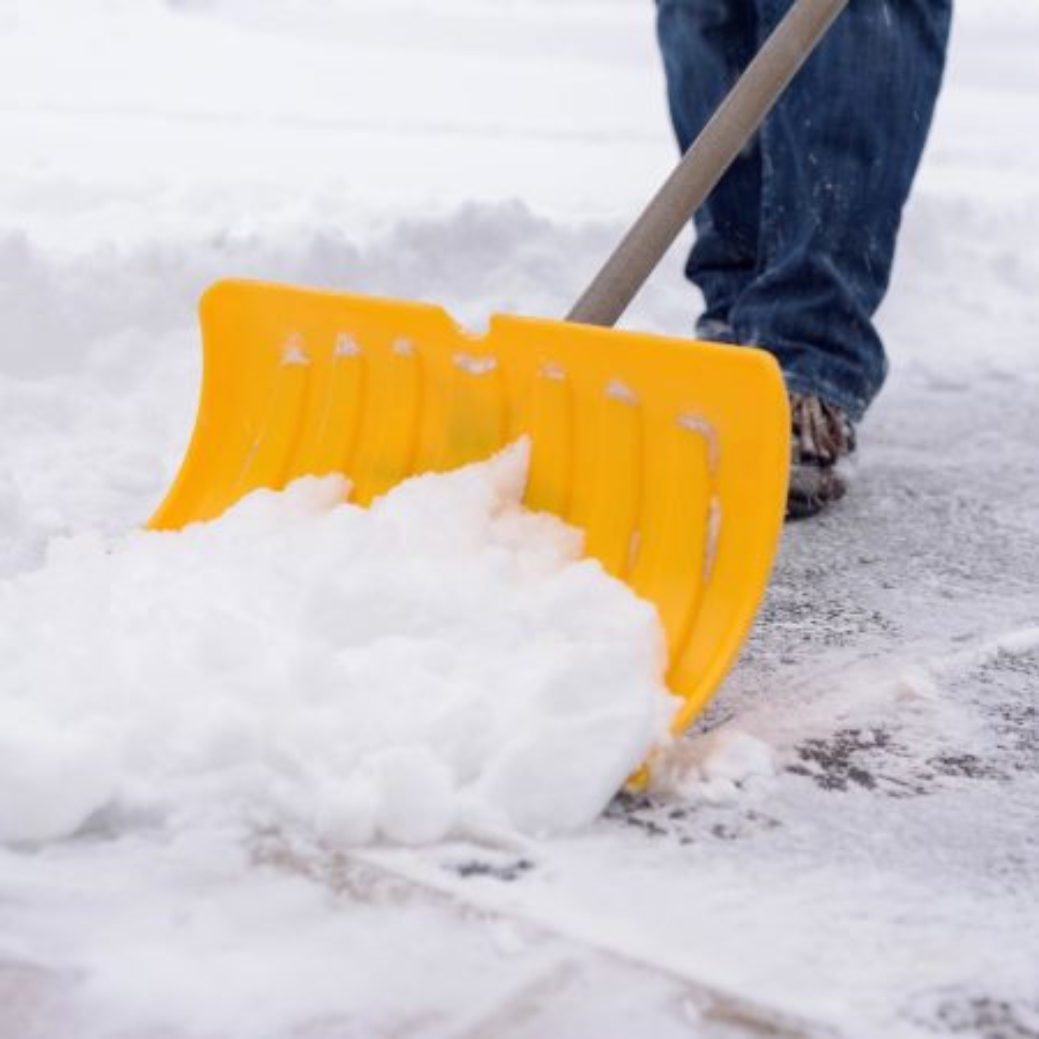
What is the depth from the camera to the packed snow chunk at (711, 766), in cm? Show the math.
Opposite edges: (650, 766), (775, 766)
Actual size across the view ≈ 11.2 cm
Apparent size = 775 - 650 = 125 px
Focal length ≈ 2880 px
Depth = focal length · actual size / apparent size = 2880 · 11.2 / 125 = 258.0 cm
